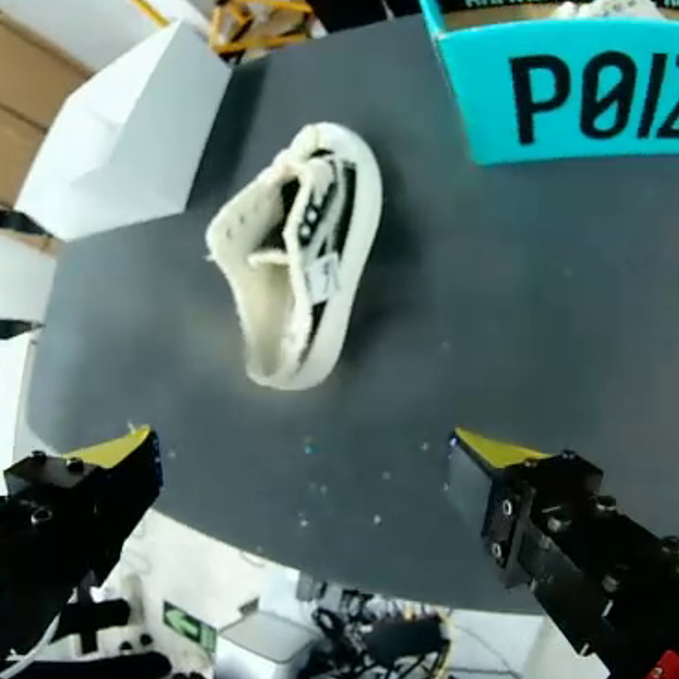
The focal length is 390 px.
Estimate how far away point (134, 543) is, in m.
1.322
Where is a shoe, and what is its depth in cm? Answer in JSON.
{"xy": [291, 241], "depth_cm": 28.2}
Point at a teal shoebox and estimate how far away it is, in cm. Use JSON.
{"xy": [500, 45], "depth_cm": 19.5}
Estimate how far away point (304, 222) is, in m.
0.292
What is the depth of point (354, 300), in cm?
35.2
